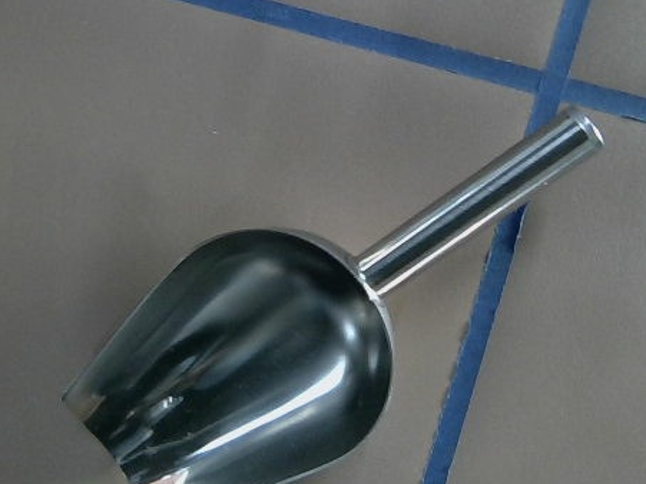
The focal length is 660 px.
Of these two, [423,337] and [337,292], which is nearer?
[337,292]

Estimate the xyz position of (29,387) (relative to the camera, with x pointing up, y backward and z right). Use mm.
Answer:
(-66, -303, -134)

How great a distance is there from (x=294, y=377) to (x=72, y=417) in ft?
0.364

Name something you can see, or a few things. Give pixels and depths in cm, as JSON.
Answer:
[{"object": "steel scoop", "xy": [248, 385], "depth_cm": 27.1}]

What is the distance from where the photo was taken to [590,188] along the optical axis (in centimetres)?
27.8

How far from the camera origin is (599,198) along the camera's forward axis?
0.278 metres

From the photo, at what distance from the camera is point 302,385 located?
10.51 inches

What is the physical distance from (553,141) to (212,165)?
0.470 ft

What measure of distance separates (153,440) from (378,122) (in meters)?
0.167

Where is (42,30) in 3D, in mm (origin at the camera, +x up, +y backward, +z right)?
(95, -294, -126)

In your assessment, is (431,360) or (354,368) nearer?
(354,368)

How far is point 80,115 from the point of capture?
29.4 centimetres

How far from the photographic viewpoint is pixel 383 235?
286mm

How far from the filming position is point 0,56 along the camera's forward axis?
0.970ft

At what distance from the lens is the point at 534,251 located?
11.07 inches

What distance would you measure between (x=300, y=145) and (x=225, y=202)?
41 mm

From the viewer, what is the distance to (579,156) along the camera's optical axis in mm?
224
